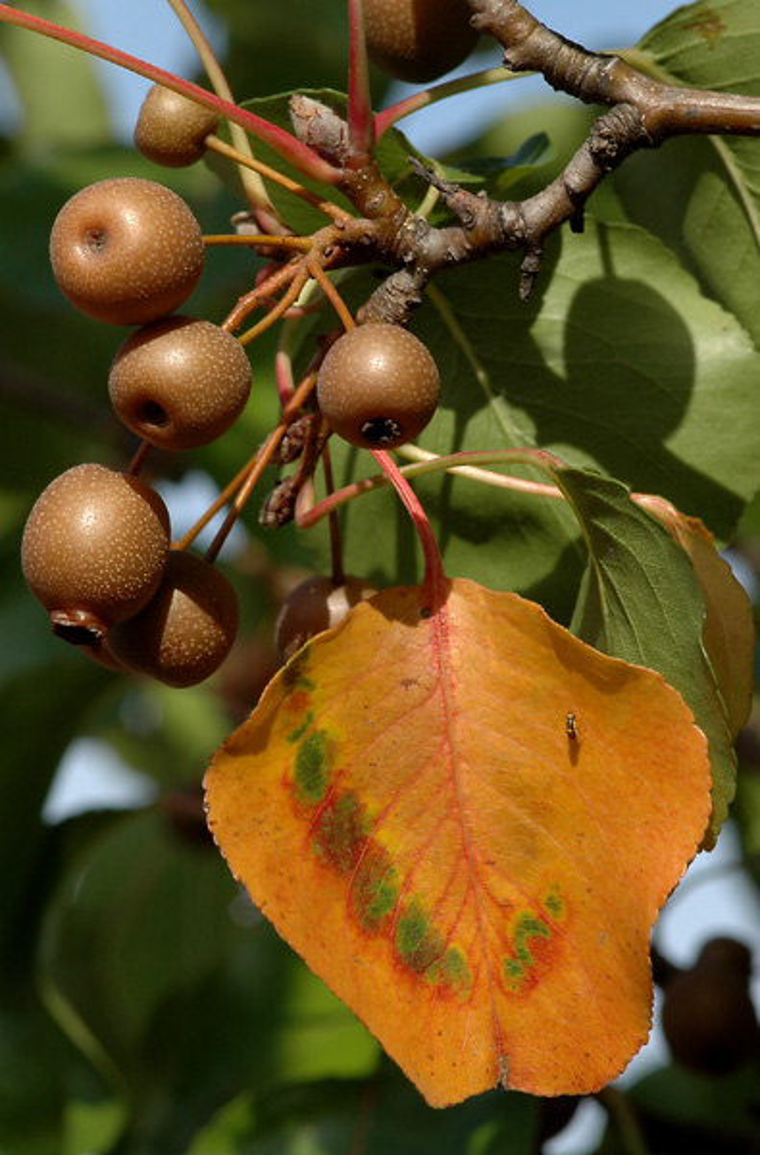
<question>depth from camera for the brown round fruit at pixel (95, 551)
Answer in mm.</question>
<answer>181</answer>
<question>Say the depth of the green leaf at pixel (649, 613). Answer in mm.</question>
<answer>184</answer>
<question>How far away does the cluster of brown fruit at pixel (160, 407) sit from the point where this was shot in mm?</question>
<answer>183</answer>
<question>How broad is the sunlit leaf at pixel (468, 836) in mm?</question>
<answer>44</answer>
<question>How wide must the gripper open to fit around the brown round fruit at pixel (95, 551) in mm?</question>
<answer>12</answer>
